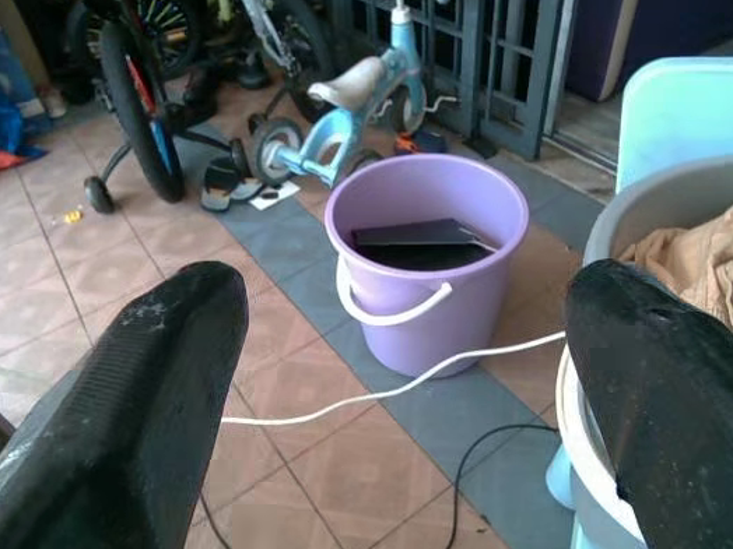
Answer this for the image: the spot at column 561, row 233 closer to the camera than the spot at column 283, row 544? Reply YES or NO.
NO
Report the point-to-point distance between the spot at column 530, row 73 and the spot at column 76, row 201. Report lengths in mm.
1176 millimeters
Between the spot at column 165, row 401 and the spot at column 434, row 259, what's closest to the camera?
The spot at column 165, row 401
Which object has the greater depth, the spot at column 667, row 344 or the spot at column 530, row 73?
The spot at column 530, row 73
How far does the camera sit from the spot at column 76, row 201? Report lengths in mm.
1460 millimeters
